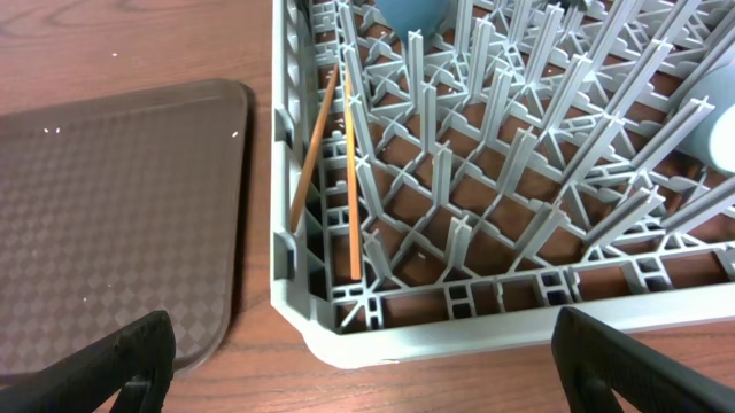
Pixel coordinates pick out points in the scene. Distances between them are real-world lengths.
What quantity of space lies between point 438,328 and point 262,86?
313 mm

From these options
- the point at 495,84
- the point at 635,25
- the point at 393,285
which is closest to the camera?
the point at 495,84

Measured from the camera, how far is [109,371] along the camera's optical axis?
0.07 m

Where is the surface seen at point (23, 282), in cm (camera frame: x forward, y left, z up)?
(34.9, 32.2, -7.4)

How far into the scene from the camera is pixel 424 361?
0.892 ft

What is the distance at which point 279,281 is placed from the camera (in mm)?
208

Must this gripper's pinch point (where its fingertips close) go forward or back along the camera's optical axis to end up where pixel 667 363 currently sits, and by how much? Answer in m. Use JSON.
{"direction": "back", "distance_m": 0.029}

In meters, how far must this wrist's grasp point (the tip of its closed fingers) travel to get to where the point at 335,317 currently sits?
0.19

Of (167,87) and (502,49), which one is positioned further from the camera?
(167,87)

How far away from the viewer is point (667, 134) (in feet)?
0.83

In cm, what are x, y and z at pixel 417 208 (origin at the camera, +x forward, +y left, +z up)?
(32.4, -4.6, -0.3)

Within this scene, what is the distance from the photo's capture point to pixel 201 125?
1.309 ft

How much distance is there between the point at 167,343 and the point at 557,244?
27.8 cm

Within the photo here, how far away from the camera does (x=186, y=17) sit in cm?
48.3

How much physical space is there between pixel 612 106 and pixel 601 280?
5.76 inches

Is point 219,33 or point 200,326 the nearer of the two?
point 200,326

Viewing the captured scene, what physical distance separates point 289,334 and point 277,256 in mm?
104

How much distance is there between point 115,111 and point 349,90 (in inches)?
11.10

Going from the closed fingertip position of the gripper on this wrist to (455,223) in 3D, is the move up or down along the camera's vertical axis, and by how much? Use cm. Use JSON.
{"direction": "up", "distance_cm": 2.4}

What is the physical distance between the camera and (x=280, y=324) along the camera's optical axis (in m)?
0.30

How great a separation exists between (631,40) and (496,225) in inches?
8.86

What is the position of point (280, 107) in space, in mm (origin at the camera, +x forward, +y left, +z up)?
(264, 59, 69)

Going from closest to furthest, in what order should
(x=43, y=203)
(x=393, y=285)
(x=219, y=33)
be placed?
(x=393, y=285)
(x=43, y=203)
(x=219, y=33)

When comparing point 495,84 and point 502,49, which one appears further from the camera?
point 502,49

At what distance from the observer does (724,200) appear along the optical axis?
8.64 inches

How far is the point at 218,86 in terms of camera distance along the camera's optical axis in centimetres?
41.7

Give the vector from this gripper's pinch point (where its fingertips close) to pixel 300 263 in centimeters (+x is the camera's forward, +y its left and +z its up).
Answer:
(14.4, 4.1, -0.3)
